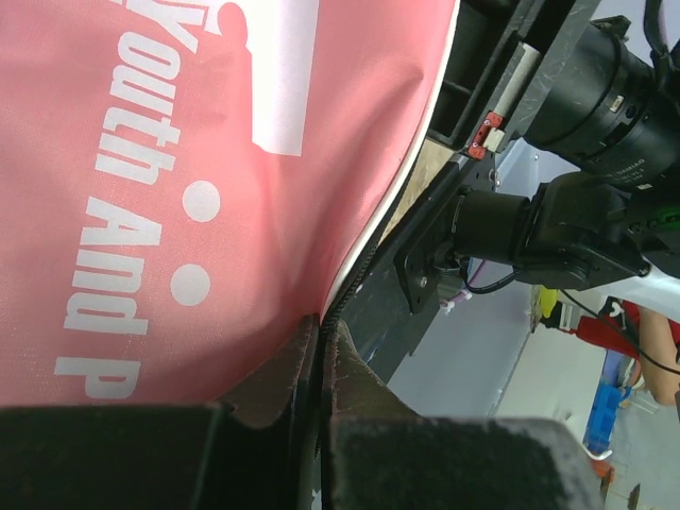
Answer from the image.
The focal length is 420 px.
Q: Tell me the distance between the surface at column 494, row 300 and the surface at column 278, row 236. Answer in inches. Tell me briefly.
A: Estimated: 20.6 inches.
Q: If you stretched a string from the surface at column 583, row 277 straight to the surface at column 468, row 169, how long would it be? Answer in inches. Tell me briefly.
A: Around 6.0 inches.
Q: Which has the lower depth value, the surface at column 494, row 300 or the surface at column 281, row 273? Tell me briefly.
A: I'd say the surface at column 281, row 273.
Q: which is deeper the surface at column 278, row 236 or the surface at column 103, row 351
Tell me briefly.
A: It's the surface at column 278, row 236.
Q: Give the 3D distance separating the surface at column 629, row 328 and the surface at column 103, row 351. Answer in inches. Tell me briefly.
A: It comes to 56.5 inches.
